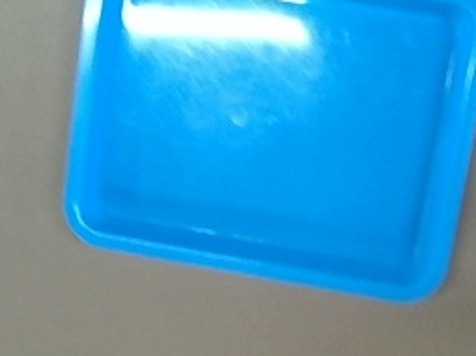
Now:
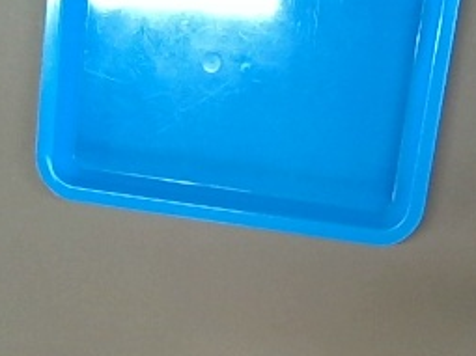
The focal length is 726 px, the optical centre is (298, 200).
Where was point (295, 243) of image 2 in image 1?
[317, 295]
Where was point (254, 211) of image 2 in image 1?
[277, 264]
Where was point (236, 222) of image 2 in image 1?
[258, 274]
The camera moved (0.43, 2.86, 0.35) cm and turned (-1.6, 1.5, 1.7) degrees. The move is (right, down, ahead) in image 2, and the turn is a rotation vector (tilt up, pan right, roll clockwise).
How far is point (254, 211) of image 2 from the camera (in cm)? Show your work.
Match in image 1: (277, 264)
Lens distortion: small
Without the rotation = (277, 264) rotated by (1.6, -1.5, -1.7) degrees = (260, 245)
Disparity in y = 245 - 211 = 34 px
Pixels from centre = 245 - 200 = 45 px
Depth = (focal length × move down - pixels from centre × move ahead) / disparity = (726 × 2.86 - 45 × 0.35) / 34 = (2076.36 - 15.75) / 34 = 2060.61 / 34 = 60.6 cm
